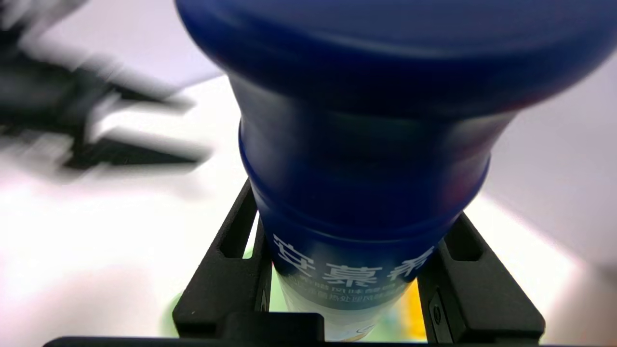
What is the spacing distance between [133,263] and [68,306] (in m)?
0.07

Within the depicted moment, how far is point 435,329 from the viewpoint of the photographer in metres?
0.08

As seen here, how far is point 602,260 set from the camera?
0.37m

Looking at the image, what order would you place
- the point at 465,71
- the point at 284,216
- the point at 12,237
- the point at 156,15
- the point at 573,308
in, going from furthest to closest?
the point at 156,15
the point at 12,237
the point at 573,308
the point at 284,216
the point at 465,71

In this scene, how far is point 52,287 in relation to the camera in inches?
14.37

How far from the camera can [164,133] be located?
57.0 centimetres

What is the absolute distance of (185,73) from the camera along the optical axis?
662mm

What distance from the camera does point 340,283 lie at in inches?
2.94

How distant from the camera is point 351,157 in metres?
0.05

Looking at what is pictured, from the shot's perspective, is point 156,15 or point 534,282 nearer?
point 534,282

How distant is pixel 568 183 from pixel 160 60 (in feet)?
2.26

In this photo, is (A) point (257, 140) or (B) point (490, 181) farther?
(B) point (490, 181)

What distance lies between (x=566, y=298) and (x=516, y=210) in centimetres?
11.6

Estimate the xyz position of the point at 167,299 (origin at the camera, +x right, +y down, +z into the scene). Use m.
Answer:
(-0.165, 0.142, 0.357)

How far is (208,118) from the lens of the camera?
605 mm

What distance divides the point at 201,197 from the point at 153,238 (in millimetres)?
86

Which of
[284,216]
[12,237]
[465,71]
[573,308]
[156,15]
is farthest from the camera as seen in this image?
[156,15]

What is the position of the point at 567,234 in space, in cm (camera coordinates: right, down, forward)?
(31.8, 7.4, 38.4)

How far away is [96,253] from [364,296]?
43.5cm

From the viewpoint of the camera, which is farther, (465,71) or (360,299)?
(360,299)

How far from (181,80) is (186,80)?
11 mm

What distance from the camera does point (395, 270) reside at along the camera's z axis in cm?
7.1

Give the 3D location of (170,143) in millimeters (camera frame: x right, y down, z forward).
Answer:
(-247, -57, 550)
